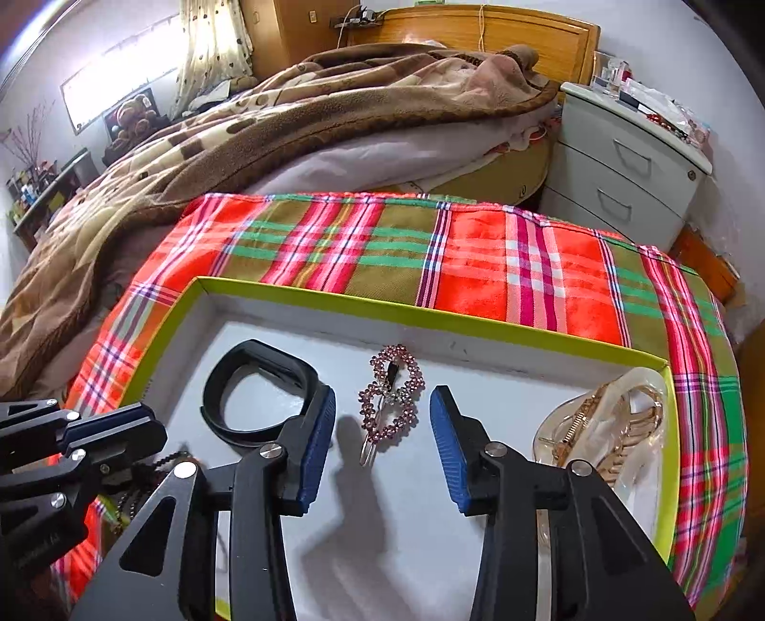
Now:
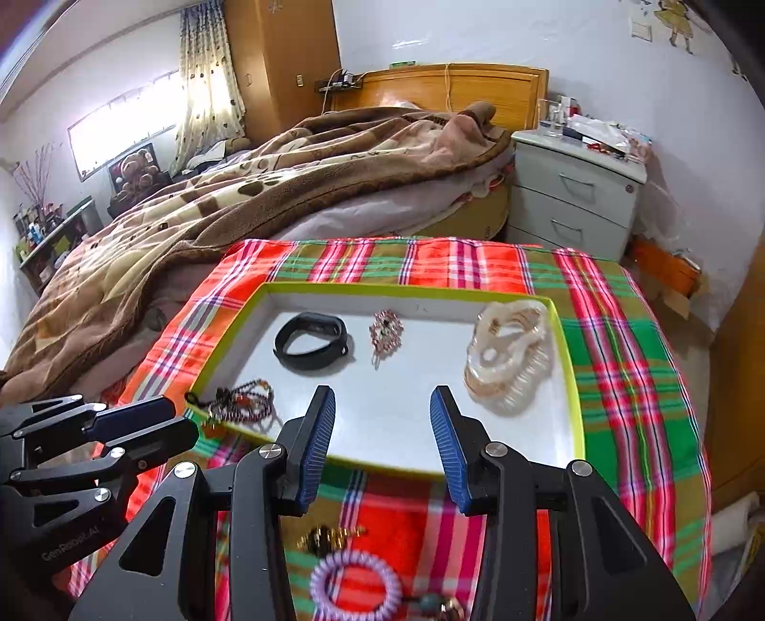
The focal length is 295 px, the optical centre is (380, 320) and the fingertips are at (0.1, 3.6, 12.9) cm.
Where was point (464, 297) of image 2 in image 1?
[534, 339]
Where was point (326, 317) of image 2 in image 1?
[281, 356]
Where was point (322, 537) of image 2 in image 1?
out of view
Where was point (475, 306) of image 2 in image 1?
[552, 359]
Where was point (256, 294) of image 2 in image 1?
[188, 291]
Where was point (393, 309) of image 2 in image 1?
[409, 344]
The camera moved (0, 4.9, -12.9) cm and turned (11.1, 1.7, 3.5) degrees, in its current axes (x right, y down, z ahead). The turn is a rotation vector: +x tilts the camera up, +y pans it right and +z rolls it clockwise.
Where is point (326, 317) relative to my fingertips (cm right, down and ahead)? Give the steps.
Match in image 1: (281, 356)
Lens distortion: small
Without the rotation = (281, 356) rotated by (-11.1, -1.7, -3.5) degrees = (271, 424)
Parallax in y = 424 - 317 = 107 px
Pixels from centre = 424 - 320 = 104 px
Depth = (focal length * move down - pixels from centre * move ahead) / parallax = (295 * 4.9 - 104 * (-12.9)) / 107 = (1445.5 - (-1341.6)) / 107 = 2787.1 / 107 = 26.0 cm
Right of the camera = (x - centre x) * depth / focal length = (326 - 380) * 26.0 / 295 = -4.8 cm
Down from the camera = (y - centre y) * depth / focal length = (317 - 320) * 26.0 / 295 = -0.3 cm
From the fingertips = (right, down, depth) - fingertips = (-4.8, -0.3, 26.0) - (0.1, 3.6, 12.9) = (-4.9, -3.9, 13.1) cm
Would closing now pinch that exact spot? no
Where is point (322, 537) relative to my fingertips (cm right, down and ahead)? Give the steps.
Match in image 1: out of view, so can't triangulate
Estimated depth ≈ 13.7 cm
Right of the camera ≈ -3.4 cm
Down from the camera ≈ 12.8 cm
From the fingertips = (right, down, depth) - fingertips = (-3.4, 12.8, 13.7) - (0.1, 3.6, 12.9) = (-3.5, 9.2, 0.8) cm
Would closing now pinch that exact spot? no
